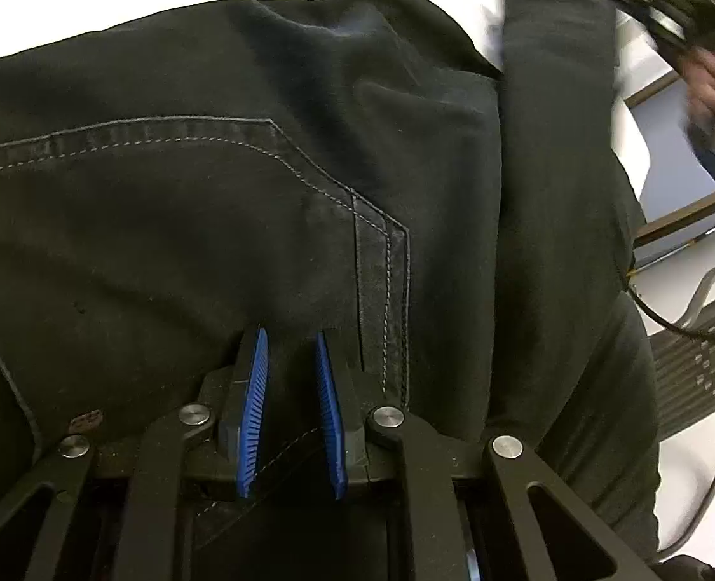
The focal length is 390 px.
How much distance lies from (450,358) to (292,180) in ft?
0.298

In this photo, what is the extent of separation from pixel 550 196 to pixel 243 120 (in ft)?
0.517

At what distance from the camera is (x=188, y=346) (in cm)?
10.1

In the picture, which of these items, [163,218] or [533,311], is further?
[533,311]

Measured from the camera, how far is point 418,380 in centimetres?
15.0

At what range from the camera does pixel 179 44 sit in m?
0.110

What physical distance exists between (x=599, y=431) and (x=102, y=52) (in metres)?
0.294

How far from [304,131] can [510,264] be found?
11.1 cm

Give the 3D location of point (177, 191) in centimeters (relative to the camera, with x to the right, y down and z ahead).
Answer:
(-5.1, -2.8, 10.1)

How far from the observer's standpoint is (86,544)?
1.77 inches

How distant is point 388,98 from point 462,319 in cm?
9.7

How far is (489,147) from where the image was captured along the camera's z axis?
17.7cm

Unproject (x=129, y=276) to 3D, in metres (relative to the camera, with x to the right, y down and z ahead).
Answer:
(-0.059, -0.003, 0.091)

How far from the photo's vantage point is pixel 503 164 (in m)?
0.186

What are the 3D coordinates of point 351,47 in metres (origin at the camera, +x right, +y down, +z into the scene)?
(0.001, -0.104, 0.147)

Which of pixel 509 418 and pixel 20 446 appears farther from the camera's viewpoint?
pixel 509 418

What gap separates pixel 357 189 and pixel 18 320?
0.119 meters

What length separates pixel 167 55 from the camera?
4.17 inches

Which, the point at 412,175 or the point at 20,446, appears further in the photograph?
the point at 412,175

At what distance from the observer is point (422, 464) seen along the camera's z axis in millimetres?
68

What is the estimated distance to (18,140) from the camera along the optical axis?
0.074 meters
